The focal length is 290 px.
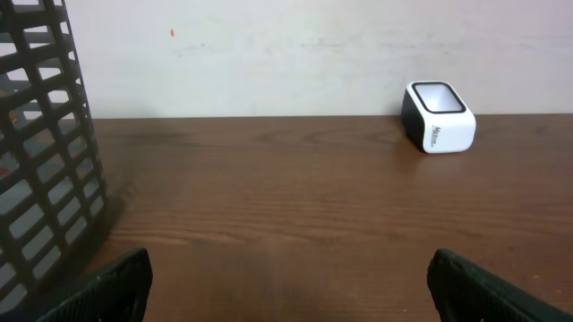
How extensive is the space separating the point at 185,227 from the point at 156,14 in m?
0.397

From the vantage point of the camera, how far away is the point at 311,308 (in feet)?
0.840

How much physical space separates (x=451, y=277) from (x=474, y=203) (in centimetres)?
35.1

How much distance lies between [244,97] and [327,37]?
19.6 cm

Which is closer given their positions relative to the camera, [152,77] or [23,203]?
[23,203]

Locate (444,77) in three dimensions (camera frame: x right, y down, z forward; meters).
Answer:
(0.314, -0.170, 0.581)

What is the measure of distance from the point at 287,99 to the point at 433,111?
0.273 meters

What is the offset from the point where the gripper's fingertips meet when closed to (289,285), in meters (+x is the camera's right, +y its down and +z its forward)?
(0.002, 0.084, 0.180)

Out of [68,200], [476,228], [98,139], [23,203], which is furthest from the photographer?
[98,139]

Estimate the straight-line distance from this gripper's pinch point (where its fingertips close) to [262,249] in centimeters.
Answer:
22.7

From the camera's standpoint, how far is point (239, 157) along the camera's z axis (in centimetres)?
47.3

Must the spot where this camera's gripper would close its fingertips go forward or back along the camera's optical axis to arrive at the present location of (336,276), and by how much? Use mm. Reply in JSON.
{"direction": "forward", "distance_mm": 188}

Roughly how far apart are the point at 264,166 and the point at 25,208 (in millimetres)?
281

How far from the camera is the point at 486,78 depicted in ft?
1.916

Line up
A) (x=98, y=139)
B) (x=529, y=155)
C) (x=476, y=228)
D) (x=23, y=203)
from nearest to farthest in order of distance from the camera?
(x=23, y=203), (x=476, y=228), (x=529, y=155), (x=98, y=139)

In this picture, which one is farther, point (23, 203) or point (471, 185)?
point (471, 185)

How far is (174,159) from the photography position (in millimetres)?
469

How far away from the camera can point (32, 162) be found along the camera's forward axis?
229 mm

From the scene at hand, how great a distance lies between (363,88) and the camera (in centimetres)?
58.8

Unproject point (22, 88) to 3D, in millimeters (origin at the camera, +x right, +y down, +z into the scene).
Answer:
(-197, -54, 214)

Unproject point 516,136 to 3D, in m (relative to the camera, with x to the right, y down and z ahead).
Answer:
(0.423, -0.047, 0.535)

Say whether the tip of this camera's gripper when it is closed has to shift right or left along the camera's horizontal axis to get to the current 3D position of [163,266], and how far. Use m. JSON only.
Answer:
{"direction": "left", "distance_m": 0.126}

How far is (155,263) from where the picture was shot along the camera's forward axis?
298mm

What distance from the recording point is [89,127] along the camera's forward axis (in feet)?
0.960

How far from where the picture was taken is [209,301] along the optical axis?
261 millimetres

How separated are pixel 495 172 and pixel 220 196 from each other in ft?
1.335

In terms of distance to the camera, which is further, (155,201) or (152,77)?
(152,77)
